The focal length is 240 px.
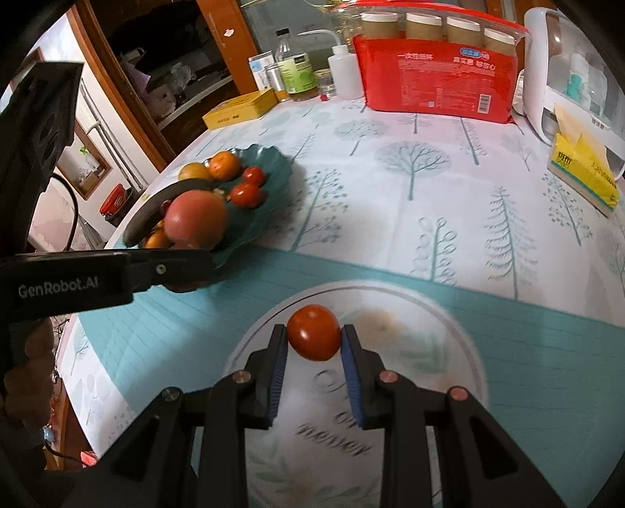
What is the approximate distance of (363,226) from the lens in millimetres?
220

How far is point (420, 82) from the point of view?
267mm

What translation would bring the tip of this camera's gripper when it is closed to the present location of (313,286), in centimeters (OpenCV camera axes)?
(-0.2, -2.2, 7.1)

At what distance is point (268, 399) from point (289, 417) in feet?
0.327

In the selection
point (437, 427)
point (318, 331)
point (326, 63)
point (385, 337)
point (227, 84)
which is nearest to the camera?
point (437, 427)

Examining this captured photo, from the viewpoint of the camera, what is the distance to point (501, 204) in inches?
7.57

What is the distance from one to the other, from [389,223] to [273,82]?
0.517m

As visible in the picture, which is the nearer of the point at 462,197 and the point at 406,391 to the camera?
the point at 406,391

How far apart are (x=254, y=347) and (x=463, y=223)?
8.68 inches

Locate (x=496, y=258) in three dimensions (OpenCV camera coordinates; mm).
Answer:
(162, -9, 167)

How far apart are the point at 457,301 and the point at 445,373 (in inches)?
2.24

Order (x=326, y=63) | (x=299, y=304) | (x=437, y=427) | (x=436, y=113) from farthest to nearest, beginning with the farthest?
(x=326, y=63) > (x=436, y=113) > (x=299, y=304) > (x=437, y=427)

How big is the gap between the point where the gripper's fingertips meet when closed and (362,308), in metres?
0.062

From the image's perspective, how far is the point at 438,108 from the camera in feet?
0.983

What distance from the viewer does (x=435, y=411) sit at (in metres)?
0.061

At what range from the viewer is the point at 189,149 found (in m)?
0.494

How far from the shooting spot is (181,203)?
207 millimetres

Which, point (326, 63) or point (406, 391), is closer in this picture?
point (406, 391)

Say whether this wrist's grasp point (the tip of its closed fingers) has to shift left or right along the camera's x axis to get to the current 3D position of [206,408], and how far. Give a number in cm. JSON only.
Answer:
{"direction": "left", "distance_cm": 3.8}

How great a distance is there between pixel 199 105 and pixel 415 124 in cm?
145.3

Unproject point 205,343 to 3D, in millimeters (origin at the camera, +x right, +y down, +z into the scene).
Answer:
(-99, 68, 196)

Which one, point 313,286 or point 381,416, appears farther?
point 313,286

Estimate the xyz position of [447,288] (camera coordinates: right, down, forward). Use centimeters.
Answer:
(10.6, 1.6, 16.8)

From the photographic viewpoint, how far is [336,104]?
408 millimetres

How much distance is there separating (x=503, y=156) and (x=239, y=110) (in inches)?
21.37

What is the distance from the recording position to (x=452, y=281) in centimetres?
17.0

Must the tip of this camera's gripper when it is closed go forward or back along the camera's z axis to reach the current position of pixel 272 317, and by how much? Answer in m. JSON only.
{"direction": "forward", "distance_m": 0.065}
